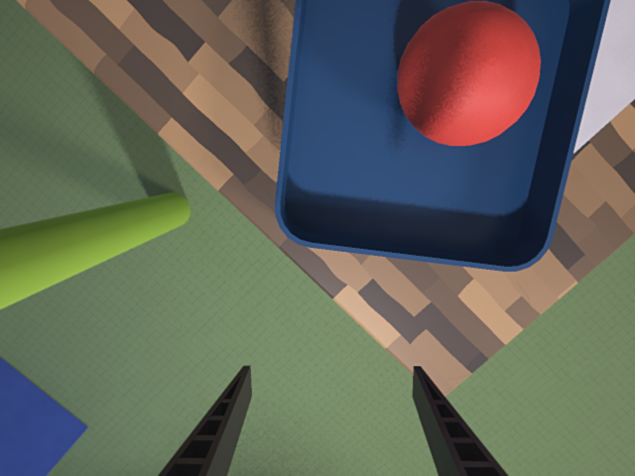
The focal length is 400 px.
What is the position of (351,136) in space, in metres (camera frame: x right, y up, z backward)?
(0.021, 0.061, -0.237)

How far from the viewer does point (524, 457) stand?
3.841 ft

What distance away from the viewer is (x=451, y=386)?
27.5 centimetres

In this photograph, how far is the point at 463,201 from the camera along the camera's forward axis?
9.62 inches

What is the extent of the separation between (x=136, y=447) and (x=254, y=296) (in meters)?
0.600

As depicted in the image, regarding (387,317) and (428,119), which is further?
(387,317)

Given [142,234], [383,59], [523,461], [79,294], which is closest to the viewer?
[383,59]

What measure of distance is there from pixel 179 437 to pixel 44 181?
2.650 ft

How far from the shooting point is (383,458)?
117.5 cm

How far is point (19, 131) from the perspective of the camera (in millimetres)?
1001

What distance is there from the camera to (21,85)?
0.980 m

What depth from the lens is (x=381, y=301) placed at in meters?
0.263

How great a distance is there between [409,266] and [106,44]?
0.752ft

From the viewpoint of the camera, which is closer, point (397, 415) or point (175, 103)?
point (175, 103)

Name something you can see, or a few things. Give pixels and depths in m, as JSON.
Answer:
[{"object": "ball", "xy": [468, 73], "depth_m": 0.169}, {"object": "tray", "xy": [408, 176], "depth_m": 0.242}]

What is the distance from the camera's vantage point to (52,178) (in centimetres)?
102.4

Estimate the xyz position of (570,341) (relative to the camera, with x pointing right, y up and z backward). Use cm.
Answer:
(70.2, -28.8, -109.9)

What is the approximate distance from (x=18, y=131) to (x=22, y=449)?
0.799 m
